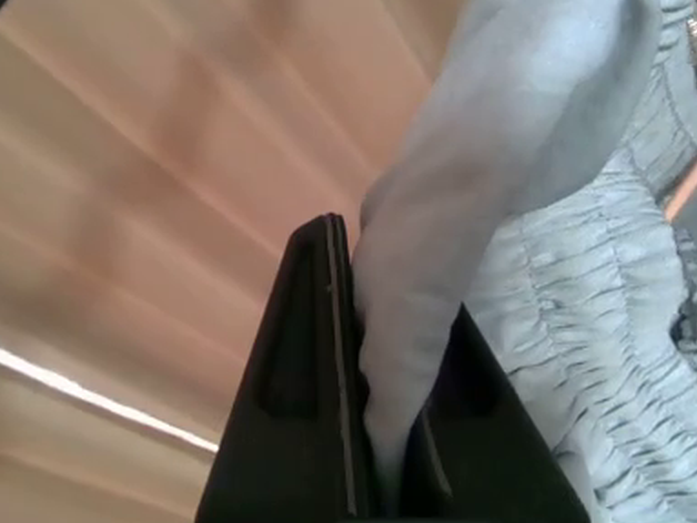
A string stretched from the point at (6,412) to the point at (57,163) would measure 11 inches.
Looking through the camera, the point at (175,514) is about 32 inches away.
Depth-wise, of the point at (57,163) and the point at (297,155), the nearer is the point at (57,163).
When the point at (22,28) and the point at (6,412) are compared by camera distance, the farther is the point at (6,412).
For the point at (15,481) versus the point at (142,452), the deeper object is the point at (142,452).
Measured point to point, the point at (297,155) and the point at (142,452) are 17 inches apart.
